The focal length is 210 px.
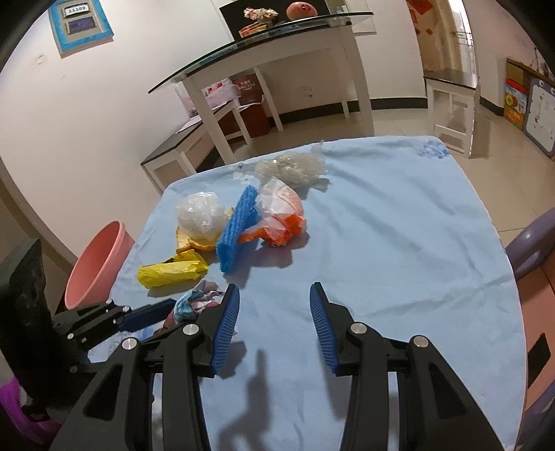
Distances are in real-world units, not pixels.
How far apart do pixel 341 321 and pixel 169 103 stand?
170.4 cm

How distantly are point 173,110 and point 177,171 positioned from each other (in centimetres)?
49.3

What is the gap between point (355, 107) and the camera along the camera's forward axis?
155.9cm

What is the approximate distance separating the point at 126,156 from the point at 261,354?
4.083 feet

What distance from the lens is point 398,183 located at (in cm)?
21.1

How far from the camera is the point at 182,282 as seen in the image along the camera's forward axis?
0.234 m

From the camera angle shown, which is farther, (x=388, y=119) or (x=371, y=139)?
(x=388, y=119)

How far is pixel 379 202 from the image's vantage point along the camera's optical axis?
0.207 meters

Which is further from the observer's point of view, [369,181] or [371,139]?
[371,139]

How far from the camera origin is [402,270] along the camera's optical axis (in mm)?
150

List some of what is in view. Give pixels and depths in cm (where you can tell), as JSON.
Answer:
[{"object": "purple chair", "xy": [534, 249]}, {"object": "pink basin", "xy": [96, 263], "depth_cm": 38.6}]

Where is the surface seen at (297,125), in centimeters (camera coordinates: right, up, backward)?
(19.1, 96.6, -169.4)

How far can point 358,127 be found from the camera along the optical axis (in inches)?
53.76

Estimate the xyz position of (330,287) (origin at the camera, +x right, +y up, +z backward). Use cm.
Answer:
(4.5, -4.3, -16.9)

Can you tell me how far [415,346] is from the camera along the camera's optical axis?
0.061 metres

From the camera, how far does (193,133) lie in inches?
40.43

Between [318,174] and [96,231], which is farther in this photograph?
[96,231]

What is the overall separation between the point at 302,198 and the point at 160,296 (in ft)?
0.700
